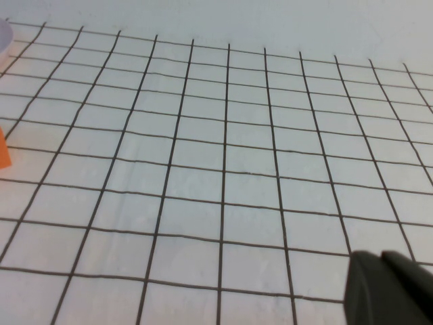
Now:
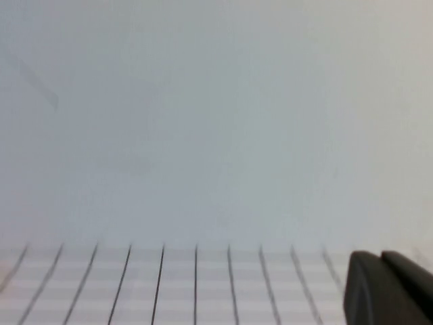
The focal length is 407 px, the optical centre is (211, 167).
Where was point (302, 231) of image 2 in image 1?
[352, 45]
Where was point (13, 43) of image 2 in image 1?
out of view
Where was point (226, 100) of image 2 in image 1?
out of view
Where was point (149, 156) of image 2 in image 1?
out of view
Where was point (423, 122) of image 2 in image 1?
out of view
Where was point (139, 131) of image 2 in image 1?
out of view
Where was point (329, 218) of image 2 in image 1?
[388, 33]
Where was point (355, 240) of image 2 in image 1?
[409, 62]
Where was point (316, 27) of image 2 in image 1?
out of view
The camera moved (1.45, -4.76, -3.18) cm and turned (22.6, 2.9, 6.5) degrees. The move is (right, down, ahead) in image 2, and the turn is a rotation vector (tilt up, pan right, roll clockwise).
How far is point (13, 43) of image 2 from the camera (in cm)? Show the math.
In image 1: out of view, so can't triangulate
Estimated depth: about 45.6 cm
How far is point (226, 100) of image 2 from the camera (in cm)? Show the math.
In image 1: out of view, so can't triangulate
Estimated depth: about 49.6 cm
